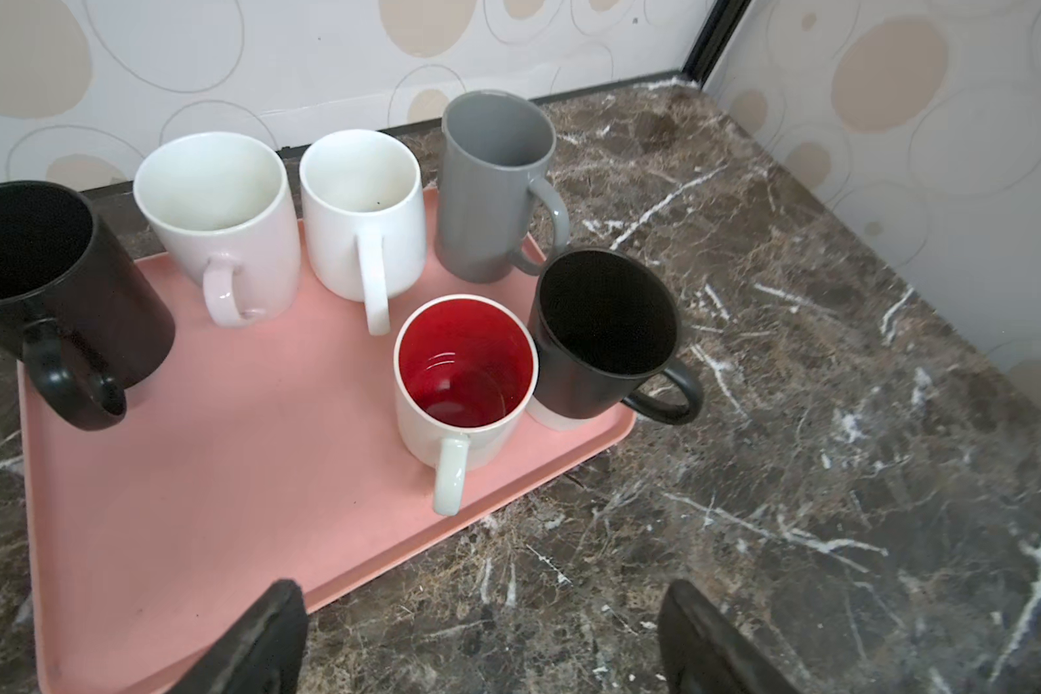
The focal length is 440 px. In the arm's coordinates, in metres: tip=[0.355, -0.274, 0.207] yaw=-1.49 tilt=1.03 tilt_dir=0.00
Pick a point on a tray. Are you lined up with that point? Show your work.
Tray: pixel (252, 479)
Spot straight below the gripper: (428, 636)
Gap right in the image ~ -0.117 m
Gap up in the image ~ 0.081 m
Image right, in the arm's axes = (cos(yaw), sin(yaw)) = (cos(-1.49), sin(-1.49)) = (0.081, -0.997)
Image up, in the arm's axes = (-sin(yaw), cos(yaw)) = (0.997, 0.081)
Move = gap right * image right + gap up * image up = -0.117 * (0.081, -0.997) + 0.081 * (0.997, 0.081) = (0.071, 0.123) m
Goal = tip + move = (0.355, -0.274) + (0.071, 0.123) = (0.426, -0.151) m
Distance to move = sqrt(0.071**2 + 0.123**2) = 0.142 m
Lined up (within 0.02 m)? 0.142 >= 0.02, so no
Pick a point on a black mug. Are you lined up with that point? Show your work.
Black mug: pixel (20, 261)
Spot straight below the gripper: (428, 636)
Gap right in the image ~ -0.255 m
Gap up in the image ~ 0.177 m
Image right, in the arm's axes = (cos(yaw), sin(yaw)) = (cos(-1.49), sin(-1.49)) = (0.081, -0.997)
Image up, in the arm's axes = (-sin(yaw), cos(yaw)) = (0.997, 0.081)
Move = gap right * image right + gap up * image up = -0.255 * (0.081, -0.997) + 0.177 * (0.997, 0.081) = (0.156, 0.269) m
Goal = tip + move = (0.355, -0.274) + (0.156, 0.269) = (0.511, -0.005) m
Distance to move = sqrt(0.156**2 + 0.269**2) = 0.311 m
Lined up (within 0.02 m)? 0.311 >= 0.02, so no
